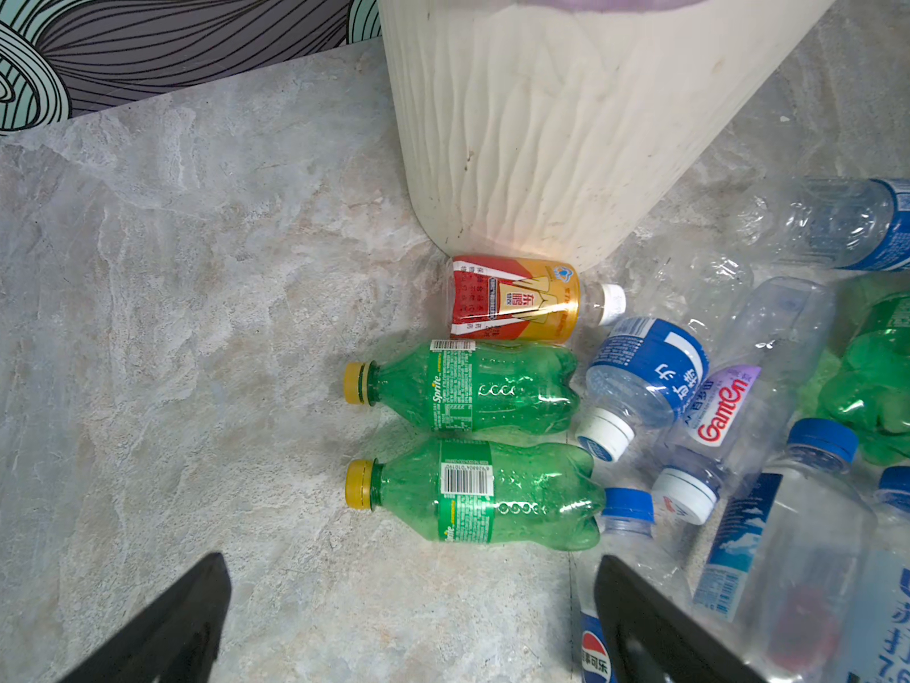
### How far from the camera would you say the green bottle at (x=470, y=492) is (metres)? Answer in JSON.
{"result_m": 0.228}

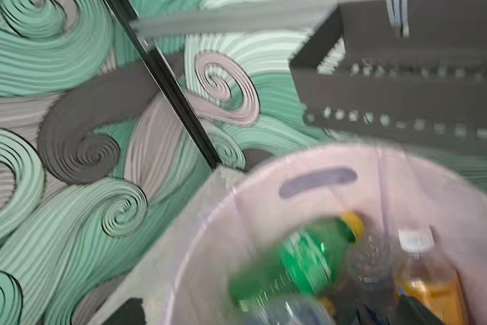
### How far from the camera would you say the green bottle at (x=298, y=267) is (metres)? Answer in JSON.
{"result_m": 0.317}

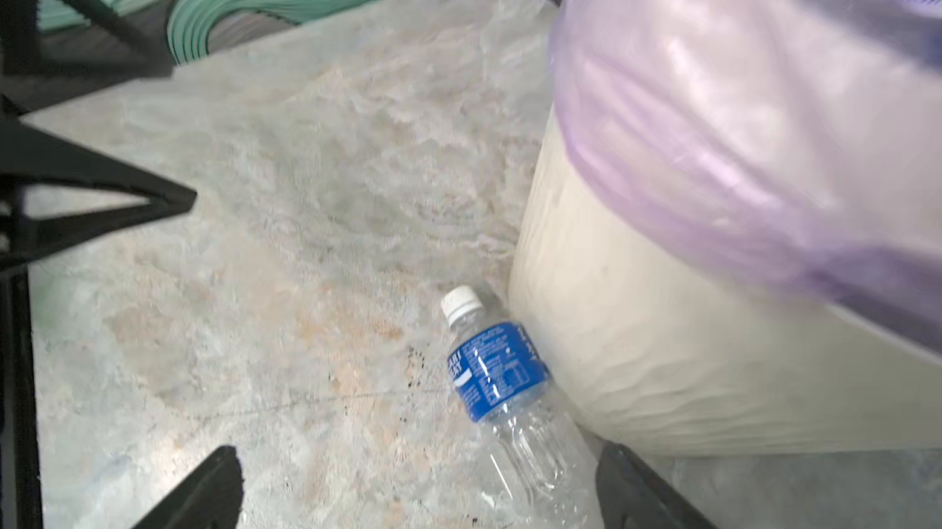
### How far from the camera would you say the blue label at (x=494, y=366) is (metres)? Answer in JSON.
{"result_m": 0.280}

